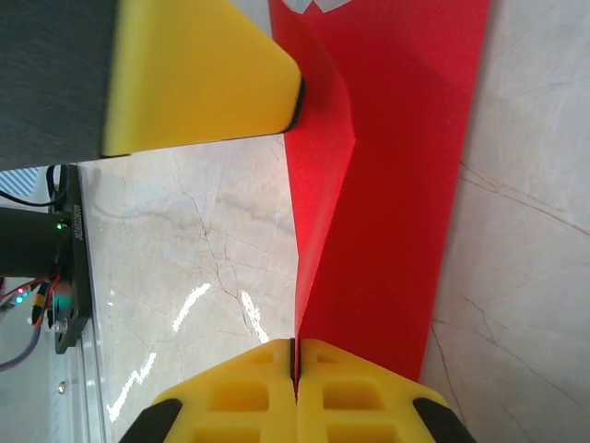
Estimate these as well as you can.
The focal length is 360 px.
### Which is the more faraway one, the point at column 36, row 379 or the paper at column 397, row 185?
the point at column 36, row 379

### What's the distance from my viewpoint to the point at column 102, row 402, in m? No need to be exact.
0.24m

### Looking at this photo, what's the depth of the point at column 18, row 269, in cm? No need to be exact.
31cm

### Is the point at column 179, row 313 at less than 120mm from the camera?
no

